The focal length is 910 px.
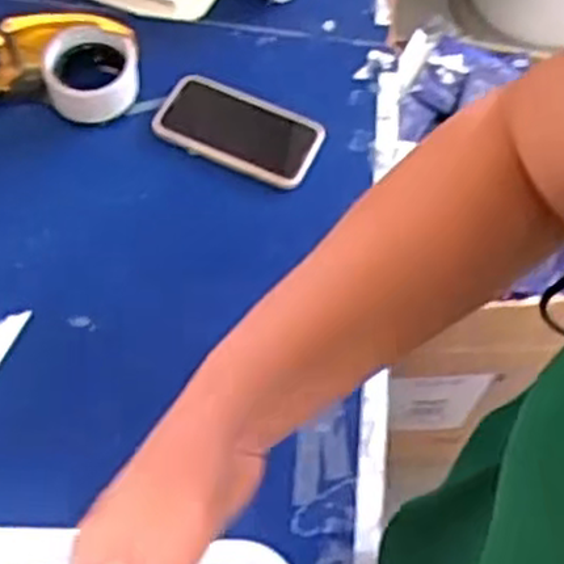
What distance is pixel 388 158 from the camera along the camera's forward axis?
881mm

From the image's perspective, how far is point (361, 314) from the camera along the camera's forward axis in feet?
1.48

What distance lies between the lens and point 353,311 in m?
0.45

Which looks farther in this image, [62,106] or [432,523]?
[62,106]

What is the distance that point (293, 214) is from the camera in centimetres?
83.9

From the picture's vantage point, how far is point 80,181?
84.3cm

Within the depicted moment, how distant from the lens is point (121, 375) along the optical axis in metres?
0.76

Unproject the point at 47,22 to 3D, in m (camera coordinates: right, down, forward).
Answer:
(-0.228, -0.251, 0.854)

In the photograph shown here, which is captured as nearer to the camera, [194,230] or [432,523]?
[432,523]

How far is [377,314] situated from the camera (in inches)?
17.86

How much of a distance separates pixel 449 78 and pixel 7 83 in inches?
21.96

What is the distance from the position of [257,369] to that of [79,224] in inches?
16.90

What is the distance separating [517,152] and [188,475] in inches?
8.67

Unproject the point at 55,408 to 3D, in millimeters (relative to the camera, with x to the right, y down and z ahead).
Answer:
(-180, 98, 745)

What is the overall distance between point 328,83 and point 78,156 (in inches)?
10.54

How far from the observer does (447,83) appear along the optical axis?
1149mm

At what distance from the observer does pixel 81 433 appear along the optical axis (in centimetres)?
73.9

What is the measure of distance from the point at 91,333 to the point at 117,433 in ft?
0.29

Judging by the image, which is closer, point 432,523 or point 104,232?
point 432,523

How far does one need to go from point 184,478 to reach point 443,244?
0.16m

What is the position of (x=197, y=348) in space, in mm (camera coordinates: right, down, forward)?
(-71, 52, 775)
